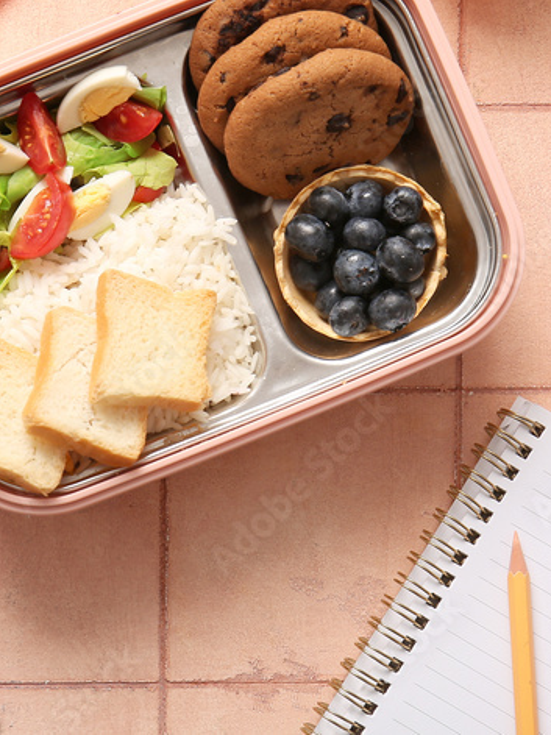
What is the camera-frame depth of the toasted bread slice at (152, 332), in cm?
79.5
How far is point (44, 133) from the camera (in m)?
0.81
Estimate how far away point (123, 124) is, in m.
0.82
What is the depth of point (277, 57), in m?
0.80
